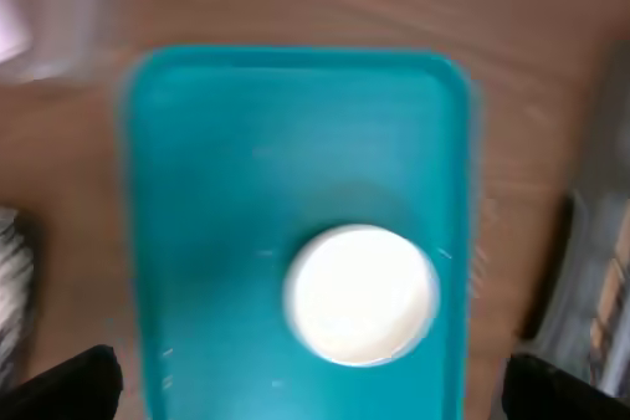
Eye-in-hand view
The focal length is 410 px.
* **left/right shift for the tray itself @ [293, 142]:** Left: 1.7 centimeters.
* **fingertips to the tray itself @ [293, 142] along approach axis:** 28.0 centimeters.
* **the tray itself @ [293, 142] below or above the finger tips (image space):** Above.
